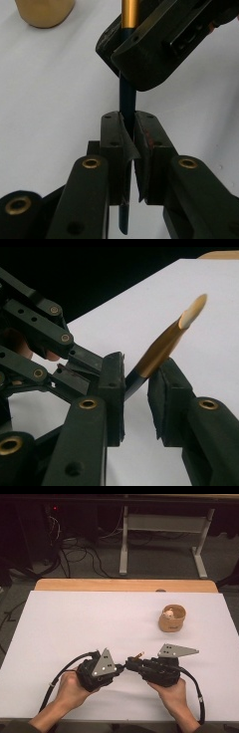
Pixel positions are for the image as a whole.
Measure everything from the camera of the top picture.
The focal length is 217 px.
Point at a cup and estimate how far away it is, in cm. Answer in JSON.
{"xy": [44, 12], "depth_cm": 27.9}
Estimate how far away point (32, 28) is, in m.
0.311
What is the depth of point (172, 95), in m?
0.210
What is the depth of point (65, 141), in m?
0.205
